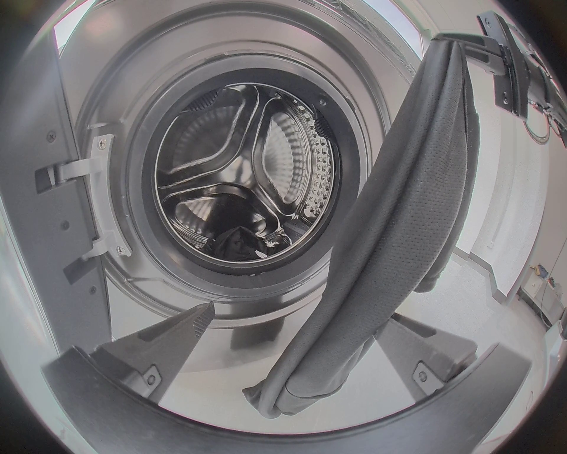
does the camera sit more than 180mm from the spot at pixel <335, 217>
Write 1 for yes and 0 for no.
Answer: 1
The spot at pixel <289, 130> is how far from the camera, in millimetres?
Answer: 427mm, roughly.
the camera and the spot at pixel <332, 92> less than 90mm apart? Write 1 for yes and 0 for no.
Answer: 0
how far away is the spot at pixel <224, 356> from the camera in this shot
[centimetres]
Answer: Somewhere near 28.1cm.
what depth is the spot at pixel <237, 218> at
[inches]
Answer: 18.7in, roughly.
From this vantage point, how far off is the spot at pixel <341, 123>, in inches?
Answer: 6.9in, roughly.
